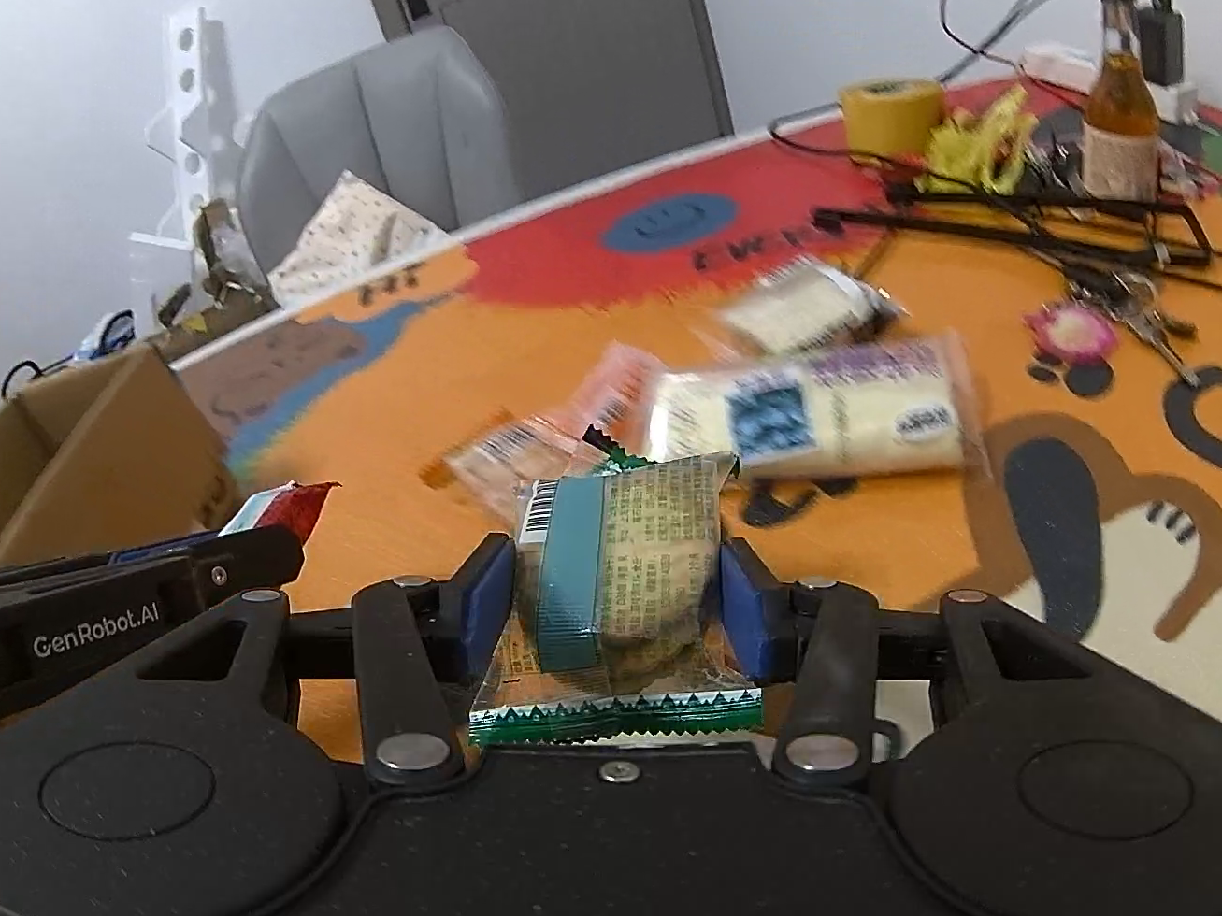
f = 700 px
Q1. Drawing a vertical divider line midway between the brown bottle at 1119,122 and the yellow tape roll, which side of it is the yellow tape roll on, right or left?
A1. left

Q2. If the arm was aimed at the yellow tape roll but stopped at the brown bottle at 1119,122, on which side of its target did it miss, left or right?
A2. right

